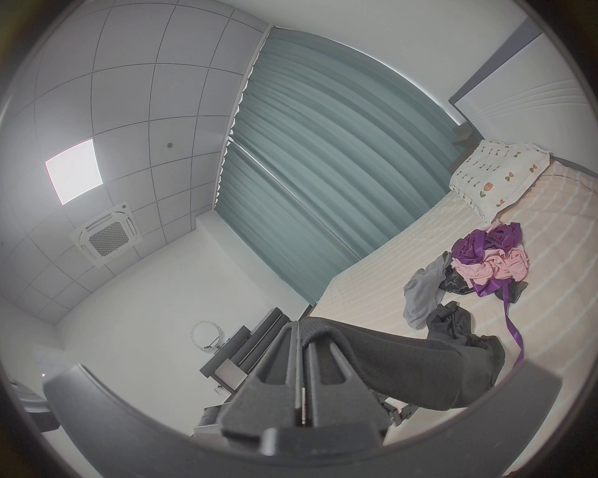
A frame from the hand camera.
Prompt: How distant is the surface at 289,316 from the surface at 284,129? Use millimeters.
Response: Roughly 2956 millimeters.

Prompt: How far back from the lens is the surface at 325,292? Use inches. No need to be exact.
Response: It's 66 inches away.

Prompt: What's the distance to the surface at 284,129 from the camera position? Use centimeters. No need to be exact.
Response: Around 165 centimeters.

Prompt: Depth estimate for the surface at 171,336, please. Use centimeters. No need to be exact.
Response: About 199 centimeters from the camera.

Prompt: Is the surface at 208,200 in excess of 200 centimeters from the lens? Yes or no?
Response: yes

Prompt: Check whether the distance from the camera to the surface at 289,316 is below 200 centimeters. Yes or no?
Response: no

